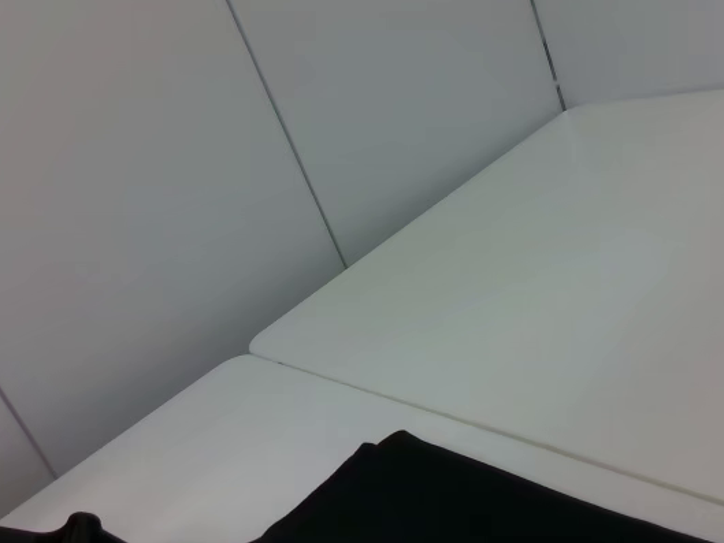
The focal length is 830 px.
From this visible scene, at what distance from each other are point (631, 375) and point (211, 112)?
0.506 metres

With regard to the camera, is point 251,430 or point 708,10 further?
point 708,10

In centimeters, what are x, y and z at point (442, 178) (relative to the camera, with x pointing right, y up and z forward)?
(10.1, 11.7, 104.0)

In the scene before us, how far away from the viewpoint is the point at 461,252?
85.3cm

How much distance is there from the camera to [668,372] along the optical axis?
551mm

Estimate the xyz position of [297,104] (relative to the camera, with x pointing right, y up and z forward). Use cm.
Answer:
(-7.1, 18.5, 91.1)

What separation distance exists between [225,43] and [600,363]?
19.88 inches

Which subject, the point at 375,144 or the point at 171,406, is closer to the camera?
the point at 171,406

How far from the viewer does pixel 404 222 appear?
101.9 cm

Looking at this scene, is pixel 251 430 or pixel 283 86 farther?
pixel 283 86

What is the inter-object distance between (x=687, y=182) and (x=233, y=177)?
0.455 m

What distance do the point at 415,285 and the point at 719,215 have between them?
28.0cm

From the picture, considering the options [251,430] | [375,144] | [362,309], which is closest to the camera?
[251,430]

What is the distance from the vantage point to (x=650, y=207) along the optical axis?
77.6cm

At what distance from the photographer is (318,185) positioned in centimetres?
94.4

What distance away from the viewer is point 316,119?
927mm

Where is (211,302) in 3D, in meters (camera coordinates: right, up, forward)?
(-0.163, -0.034, 0.898)

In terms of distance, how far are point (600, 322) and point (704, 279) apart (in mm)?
83

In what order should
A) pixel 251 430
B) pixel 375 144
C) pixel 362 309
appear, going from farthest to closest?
pixel 375 144
pixel 362 309
pixel 251 430

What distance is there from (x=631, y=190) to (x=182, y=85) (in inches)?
18.16

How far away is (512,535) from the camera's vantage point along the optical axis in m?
0.469

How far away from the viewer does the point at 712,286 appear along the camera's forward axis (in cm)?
62.1

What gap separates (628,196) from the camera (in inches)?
32.09
